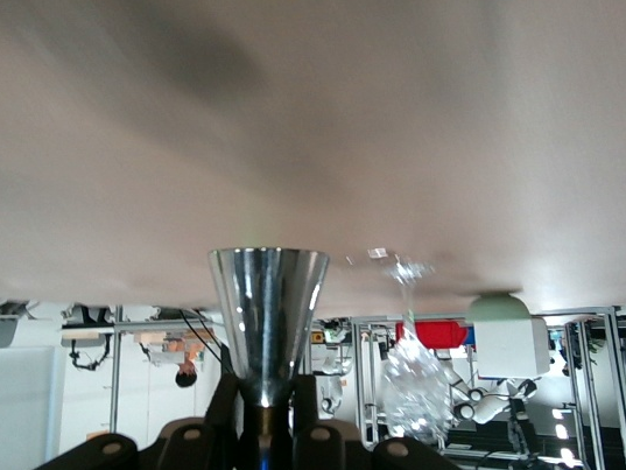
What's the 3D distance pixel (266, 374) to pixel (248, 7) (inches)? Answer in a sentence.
The distance of pixel (266, 374) from pixel (248, 7) is about 3.9 in.
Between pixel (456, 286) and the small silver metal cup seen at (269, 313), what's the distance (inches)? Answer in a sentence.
The actual distance between pixel (456, 286) and the small silver metal cup seen at (269, 313) is close to 27.6 in.
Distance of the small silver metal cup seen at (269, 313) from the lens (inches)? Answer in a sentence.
From where the picture was taken, the small silver metal cup seen at (269, 313) is about 5.1 in away.
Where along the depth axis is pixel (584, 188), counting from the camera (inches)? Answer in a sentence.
The camera is separated from pixel (584, 188) by 10.4 in.
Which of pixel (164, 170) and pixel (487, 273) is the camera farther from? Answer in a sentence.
Of the two, pixel (164, 170) and pixel (487, 273), the farther is pixel (487, 273).
